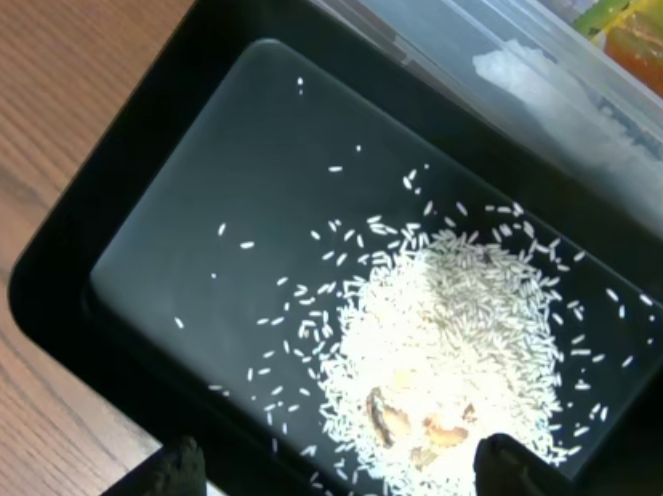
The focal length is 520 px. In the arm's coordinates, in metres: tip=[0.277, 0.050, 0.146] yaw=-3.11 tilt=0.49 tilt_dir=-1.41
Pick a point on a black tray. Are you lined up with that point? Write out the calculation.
Black tray: pixel (69, 319)
Where the gripper would land: (354, 361)
Gap right in the image: about -0.140 m
Gap up in the image: about 0.018 m
Image right, in the arm's axes = (cos(yaw), sin(yaw)) = (cos(-3.11), sin(-3.11)) = (-1.000, -0.032)
Image up, in the arm's axes = (-sin(yaw), cos(yaw)) = (0.032, -1.000)
Move = gap right * image right + gap up * image up = -0.140 * (-1.000, -0.032) + 0.018 * (0.032, -1.000) = (0.141, -0.014) m
Goal = tip + move = (0.277, 0.050) + (0.141, -0.014) = (0.418, 0.036) m
Length of the move = sqrt(0.141^2 + (-0.014)^2) = 0.142 m
Lined up (within 0.02 m)? 0.142 >= 0.02, so no
